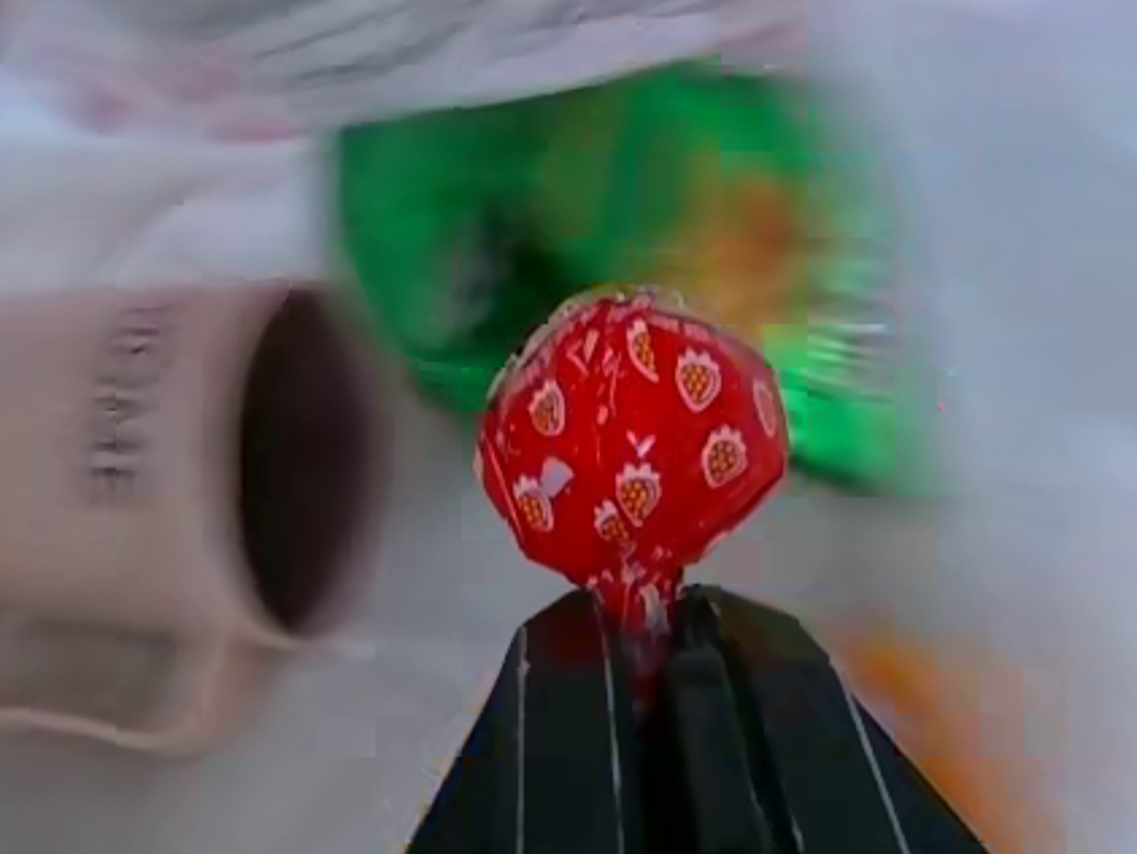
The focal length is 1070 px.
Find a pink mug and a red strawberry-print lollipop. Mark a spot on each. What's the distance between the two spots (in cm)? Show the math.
Pink mug: at (130, 471), depth ≈ 20.1 cm
Red strawberry-print lollipop: at (630, 441), depth ≈ 9.2 cm
Gap across the image ≈ 8.5 cm
Depth gap = 20.1 − 9.2 = 10.9 cm
Distance = √(gap across the image² + depth gap²) = √(8.5² + 10.9²) = 13.8 cm
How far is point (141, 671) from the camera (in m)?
0.233
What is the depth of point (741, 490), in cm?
9.6
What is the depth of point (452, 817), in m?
0.065
